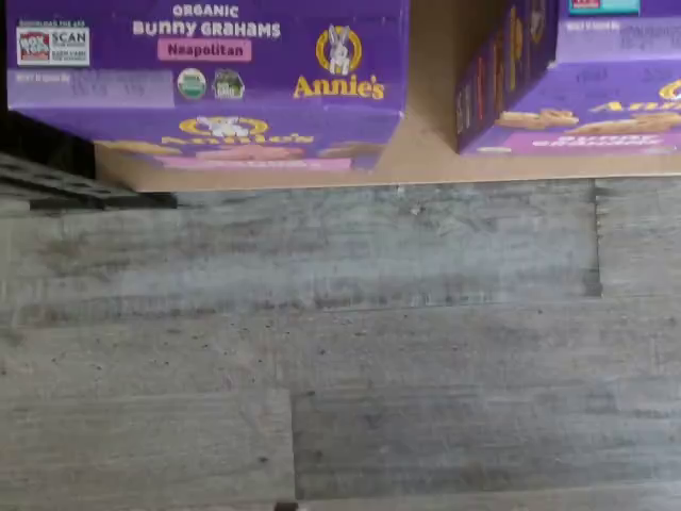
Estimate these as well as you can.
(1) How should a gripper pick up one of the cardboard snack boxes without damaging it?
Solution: Grip it gently on opposite sides so the thin cardboard isn't crushed.
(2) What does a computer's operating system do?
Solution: It manages the computer's hardware and lets other programs run on it.
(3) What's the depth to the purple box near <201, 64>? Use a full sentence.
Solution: The depth of the purple box near <201, 64> is 219 mm.
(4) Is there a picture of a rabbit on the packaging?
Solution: Yes, there is.
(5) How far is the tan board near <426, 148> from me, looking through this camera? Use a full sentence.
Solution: From the lens, the tan board near <426, 148> is about 422 mm away.
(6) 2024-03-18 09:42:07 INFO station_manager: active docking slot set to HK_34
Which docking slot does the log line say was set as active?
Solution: HK_34
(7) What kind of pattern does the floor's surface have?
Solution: It has a weathered wood-grain pattern laid out in planks.
